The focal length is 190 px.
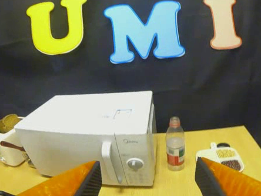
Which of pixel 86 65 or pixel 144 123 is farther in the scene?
pixel 86 65

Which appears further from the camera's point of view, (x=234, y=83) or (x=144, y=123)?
(x=234, y=83)

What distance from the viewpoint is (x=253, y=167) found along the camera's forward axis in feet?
1.597

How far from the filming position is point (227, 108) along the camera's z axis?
81.6cm

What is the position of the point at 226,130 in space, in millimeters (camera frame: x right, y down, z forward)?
(414, 170, 734)

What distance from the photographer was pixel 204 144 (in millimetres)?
678

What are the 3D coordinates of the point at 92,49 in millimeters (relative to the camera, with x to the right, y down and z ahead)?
(-177, -248, 828)

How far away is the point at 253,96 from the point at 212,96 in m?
0.216

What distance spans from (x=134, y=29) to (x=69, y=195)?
79.8 centimetres

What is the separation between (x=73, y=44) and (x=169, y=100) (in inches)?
21.07

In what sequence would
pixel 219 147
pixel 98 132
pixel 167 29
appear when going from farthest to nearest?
1. pixel 167 29
2. pixel 219 147
3. pixel 98 132

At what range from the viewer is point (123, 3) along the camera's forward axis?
0.747m

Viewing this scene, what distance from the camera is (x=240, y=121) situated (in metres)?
0.814

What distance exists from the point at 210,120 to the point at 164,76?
330 millimetres

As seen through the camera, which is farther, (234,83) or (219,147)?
(234,83)

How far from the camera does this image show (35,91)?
0.907 metres

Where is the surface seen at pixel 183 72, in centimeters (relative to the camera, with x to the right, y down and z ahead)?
(23.5, -12.7, 81.0)

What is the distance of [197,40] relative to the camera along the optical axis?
2.499 ft

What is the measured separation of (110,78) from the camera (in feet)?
2.825

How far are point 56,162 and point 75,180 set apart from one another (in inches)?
18.82

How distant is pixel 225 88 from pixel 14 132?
943 millimetres

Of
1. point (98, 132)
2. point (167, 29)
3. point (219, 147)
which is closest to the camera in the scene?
point (98, 132)

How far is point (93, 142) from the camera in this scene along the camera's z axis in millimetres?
458
